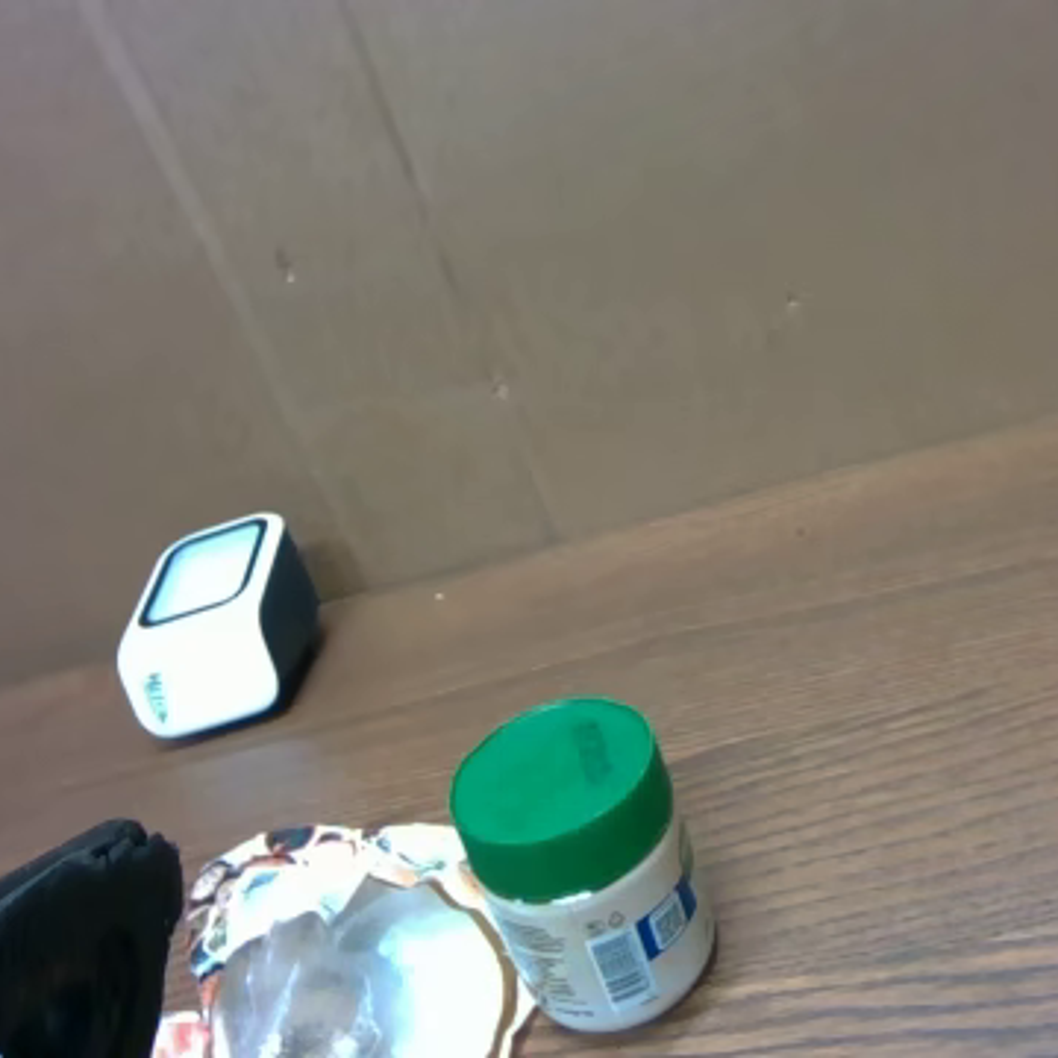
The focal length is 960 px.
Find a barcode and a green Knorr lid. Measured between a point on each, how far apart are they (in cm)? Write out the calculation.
Barcode: at (624, 971), depth ≈ 28.4 cm
Green Knorr lid: at (559, 783), depth ≈ 28.4 cm
Offset across the image ≈ 5.9 cm
Depth offset = 28.4 − 28.4 = 0.0 cm
Distance = √(offset across the image² + depth offset²) = √(5.9² + 0.0²) = 5.9 cm
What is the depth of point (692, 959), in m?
0.298
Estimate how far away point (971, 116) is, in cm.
53.5
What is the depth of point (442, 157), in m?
0.561
